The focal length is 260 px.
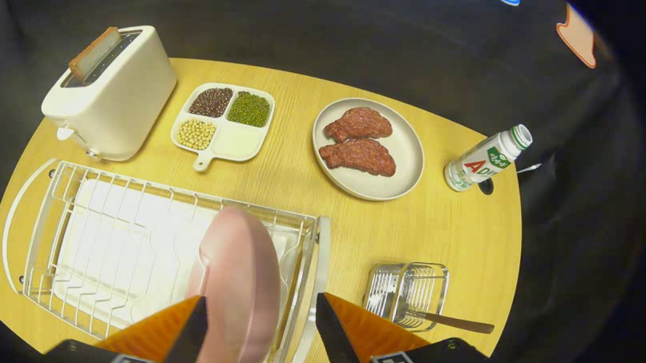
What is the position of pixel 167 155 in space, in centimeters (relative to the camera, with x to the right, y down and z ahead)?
(-24.2, -5.0, 35.9)

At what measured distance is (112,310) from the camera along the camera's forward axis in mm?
218

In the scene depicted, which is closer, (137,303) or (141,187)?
(137,303)

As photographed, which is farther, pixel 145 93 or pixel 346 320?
pixel 145 93

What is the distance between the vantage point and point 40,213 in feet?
0.666

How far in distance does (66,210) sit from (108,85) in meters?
0.242

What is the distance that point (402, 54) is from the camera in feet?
1.415

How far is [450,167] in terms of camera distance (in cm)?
44.7

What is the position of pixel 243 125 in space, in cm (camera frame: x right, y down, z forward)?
(-12.5, -10.6, 40.1)

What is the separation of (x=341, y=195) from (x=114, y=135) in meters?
0.353

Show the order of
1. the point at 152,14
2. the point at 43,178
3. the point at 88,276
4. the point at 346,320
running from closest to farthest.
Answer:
the point at 346,320
the point at 88,276
the point at 43,178
the point at 152,14

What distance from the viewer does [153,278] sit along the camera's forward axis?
0.270m

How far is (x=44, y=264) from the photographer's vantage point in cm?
21.3

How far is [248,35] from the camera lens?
418 millimetres

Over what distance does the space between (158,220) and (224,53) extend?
408mm

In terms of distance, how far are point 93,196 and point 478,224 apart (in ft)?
2.247

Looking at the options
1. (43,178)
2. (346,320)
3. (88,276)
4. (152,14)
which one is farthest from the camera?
(152,14)

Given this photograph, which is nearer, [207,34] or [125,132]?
[125,132]

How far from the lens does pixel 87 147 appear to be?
0.890 feet

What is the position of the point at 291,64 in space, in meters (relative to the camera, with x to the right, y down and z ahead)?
(-0.052, -0.277, 0.491)

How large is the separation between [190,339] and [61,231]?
0.381 meters

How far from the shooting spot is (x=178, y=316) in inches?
3.80

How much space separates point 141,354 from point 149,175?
0.353 meters
